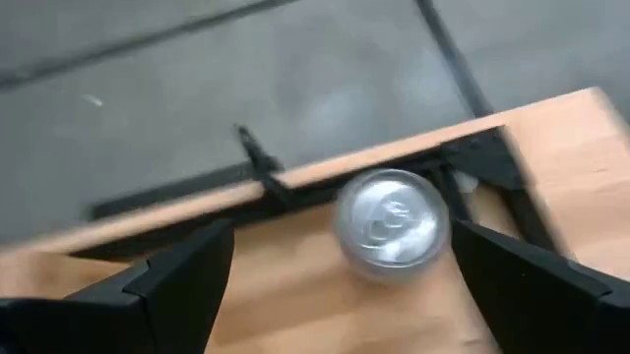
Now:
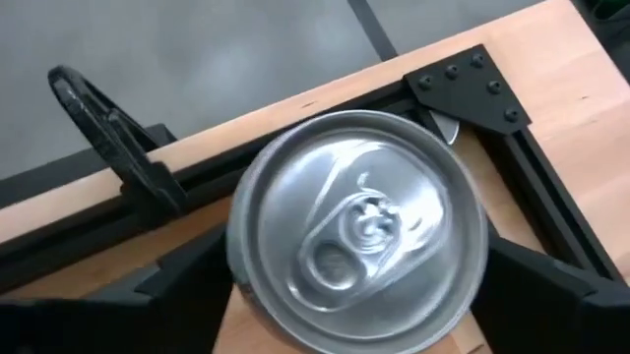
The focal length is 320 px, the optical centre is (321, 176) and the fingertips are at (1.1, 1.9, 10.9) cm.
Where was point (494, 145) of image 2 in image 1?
[506, 197]
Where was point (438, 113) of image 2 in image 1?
[461, 170]
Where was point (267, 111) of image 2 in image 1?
[348, 158]
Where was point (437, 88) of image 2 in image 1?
[462, 154]
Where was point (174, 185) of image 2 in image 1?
[290, 195]
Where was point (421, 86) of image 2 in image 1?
[451, 151]
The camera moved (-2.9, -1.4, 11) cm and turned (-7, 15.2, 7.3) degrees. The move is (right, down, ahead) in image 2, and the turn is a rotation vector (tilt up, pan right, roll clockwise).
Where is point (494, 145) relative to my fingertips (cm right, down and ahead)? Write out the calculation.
Same point in image 1: (506, 197)
Lens distortion: small
Corrected for the turn = (506, 197) rotated by (7, -15.2, -7.3) degrees = (405, 141)
Disparity in x = 405 − 494 = -89 px
Pixels from centre = 405 − 321 = 84 px
Depth = (focal length × move right − pixels from centre × move ahead) ÷ disparity = (320 × (-2.9) − 84 × 11) ÷ (-89) = (-928 − 924) ÷ (-89) = -1852 ÷ (-89) = 20.8 cm
Right of the camera = (x − centre x) × depth ÷ focal length = (494 − 321) × 20.8 ÷ 320 = 11.2 cm
Down from the camera = (y − centre y) × depth ÷ focal length = (145 − 176) × 20.8 ÷ 320 = -2.0 cm
From the fingertips = (right, down, depth) − fingertips = (11.2, -2.0, 20.8) − (1.1, 1.9, 10.9) = (10.1, -3.9, 9.9) cm
Would the fingertips close on that exact spot? no
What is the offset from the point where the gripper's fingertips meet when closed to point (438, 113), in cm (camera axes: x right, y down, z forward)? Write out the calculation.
Same point in image 1: (461, 170)
Lens distortion: small
Corrected for the turn = (461, 170) rotated by (7, -15.2, -7.3) degrees = (365, 121)
Disparity in x = 365 − 438 = -73 px
Pixels from centre = 365 − 321 = 44 px
Depth = (focal length × move right − pixels from centre × move ahead) ÷ disparity = (320 × (-2.9) − 44 × 11) ÷ (-73) = (-928 − 484) ÷ (-73) = -1412 ÷ (-73) = 19.3 cm
Right of the camera = (x − centre x) × depth ÷ focal length = (438 − 321) × 19.3 ÷ 320 = 7.1 cm
Down from the camera = (y − centre y) × depth ÷ focal length = (113 − 176) × 19.3 ÷ 320 = -3.8 cm
From the fingertips = (right, down, depth) − fingertips = (7.1, -3.8, 19.3) − (1.1, 1.9, 10.9) = (6.0, -5.7, 8.4) cm
Would the fingertips close on that exact spot? no
